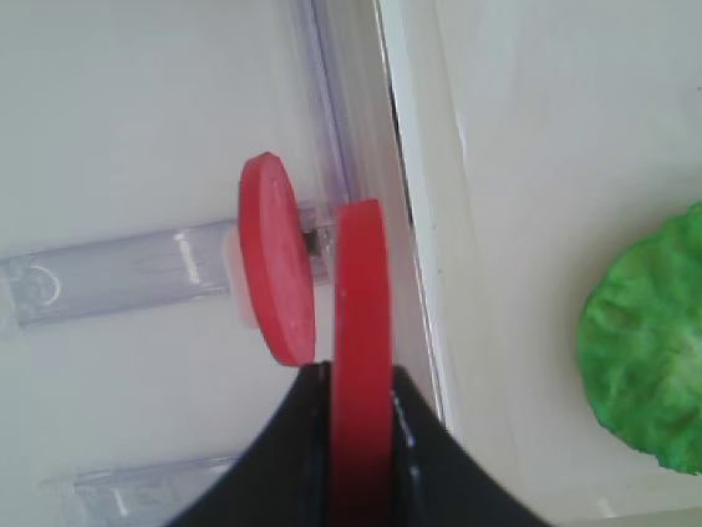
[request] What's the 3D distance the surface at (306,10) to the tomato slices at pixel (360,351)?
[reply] 19.0 cm
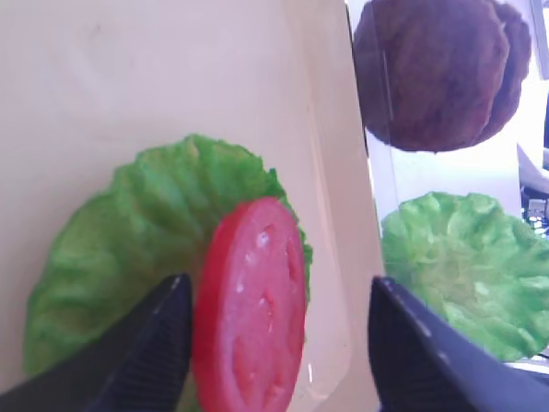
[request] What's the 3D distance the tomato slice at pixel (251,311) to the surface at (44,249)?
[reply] 6.7 cm
